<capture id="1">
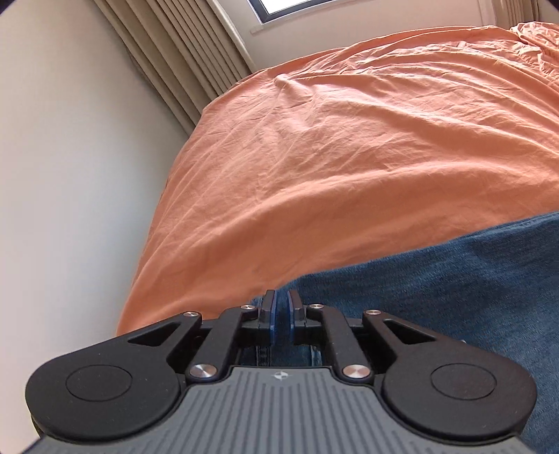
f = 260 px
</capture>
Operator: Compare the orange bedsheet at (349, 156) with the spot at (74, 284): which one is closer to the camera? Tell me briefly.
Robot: Should be the orange bedsheet at (349, 156).
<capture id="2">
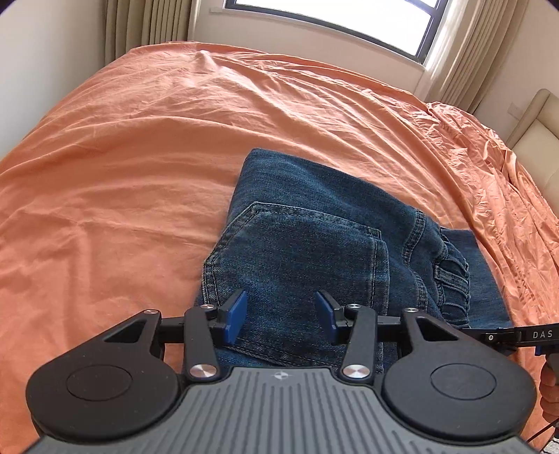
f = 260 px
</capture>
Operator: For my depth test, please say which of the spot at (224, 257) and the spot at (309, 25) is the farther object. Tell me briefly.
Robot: I think the spot at (309, 25).
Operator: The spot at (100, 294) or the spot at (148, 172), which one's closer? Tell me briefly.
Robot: The spot at (100, 294) sits closer.
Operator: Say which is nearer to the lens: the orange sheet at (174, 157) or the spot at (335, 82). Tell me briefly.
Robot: The orange sheet at (174, 157) is closer to the camera.
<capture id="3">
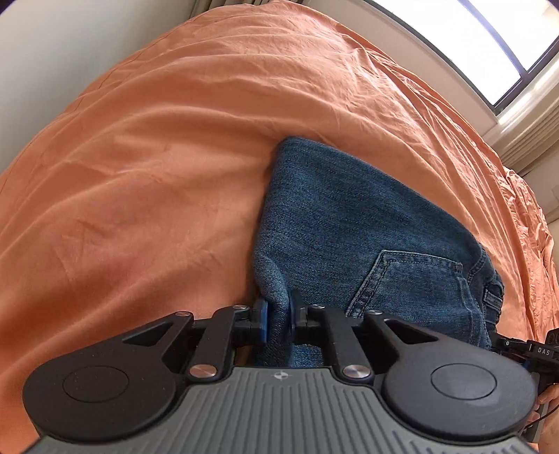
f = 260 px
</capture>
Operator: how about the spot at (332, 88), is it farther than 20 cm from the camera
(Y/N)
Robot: Y.
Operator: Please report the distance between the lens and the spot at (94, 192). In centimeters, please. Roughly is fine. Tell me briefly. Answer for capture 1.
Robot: I'd estimate 76 cm.
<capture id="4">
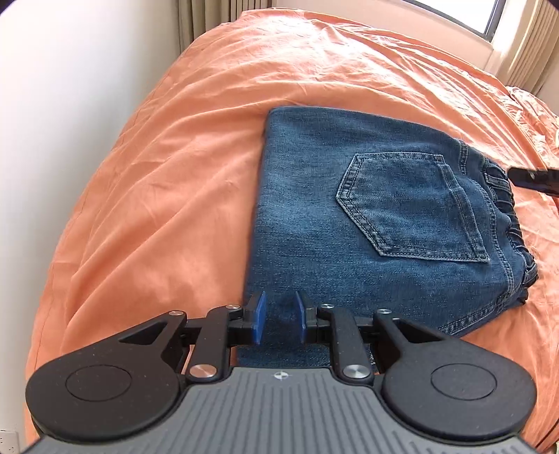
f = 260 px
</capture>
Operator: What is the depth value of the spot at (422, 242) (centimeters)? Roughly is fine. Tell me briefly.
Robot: That's 18 cm.
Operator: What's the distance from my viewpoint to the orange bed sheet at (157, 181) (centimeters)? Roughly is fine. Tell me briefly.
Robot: 22 cm from the camera.
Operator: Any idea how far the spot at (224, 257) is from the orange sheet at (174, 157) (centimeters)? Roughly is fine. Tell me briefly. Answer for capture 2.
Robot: 19 cm or so.
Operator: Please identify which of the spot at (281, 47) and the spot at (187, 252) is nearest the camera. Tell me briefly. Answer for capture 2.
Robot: The spot at (187, 252).
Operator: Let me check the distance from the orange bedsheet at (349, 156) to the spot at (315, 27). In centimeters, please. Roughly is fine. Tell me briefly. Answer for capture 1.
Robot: It comes to 127 cm.
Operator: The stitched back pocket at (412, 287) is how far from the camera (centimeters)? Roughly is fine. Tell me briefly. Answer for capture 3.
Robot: The depth is 17 cm.
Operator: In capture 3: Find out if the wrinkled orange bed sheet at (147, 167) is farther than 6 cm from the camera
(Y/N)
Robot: Y.
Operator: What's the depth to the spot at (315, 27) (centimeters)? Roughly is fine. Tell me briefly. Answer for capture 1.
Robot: Depth: 106 cm.
